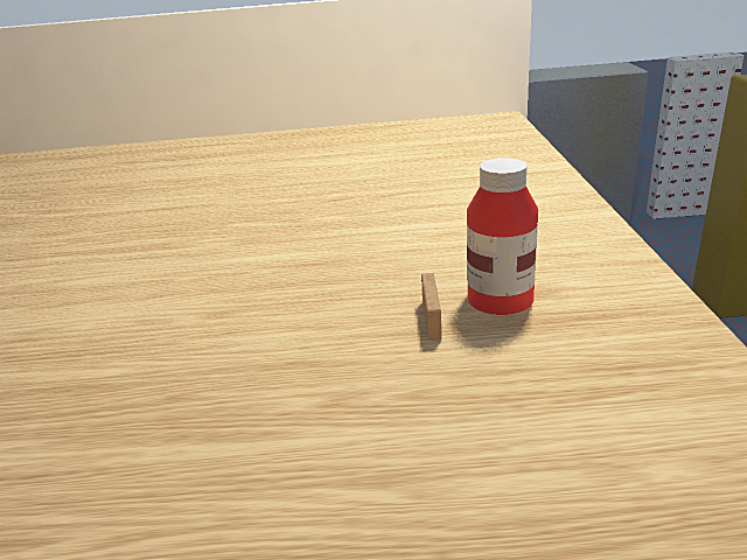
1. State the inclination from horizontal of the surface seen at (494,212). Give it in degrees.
Roughly 62 degrees.
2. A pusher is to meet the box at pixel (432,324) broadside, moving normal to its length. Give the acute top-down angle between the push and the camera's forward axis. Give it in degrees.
Roughly 89 degrees.
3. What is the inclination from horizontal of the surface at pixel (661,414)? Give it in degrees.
Roughly 0 degrees.
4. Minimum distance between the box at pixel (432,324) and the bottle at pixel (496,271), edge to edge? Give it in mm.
Roughly 24 mm.
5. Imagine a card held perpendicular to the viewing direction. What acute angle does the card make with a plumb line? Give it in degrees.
Roughly 28 degrees.
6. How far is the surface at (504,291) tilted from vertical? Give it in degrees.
Roughly 0 degrees.
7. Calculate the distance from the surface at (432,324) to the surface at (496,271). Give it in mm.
Roughly 58 mm.
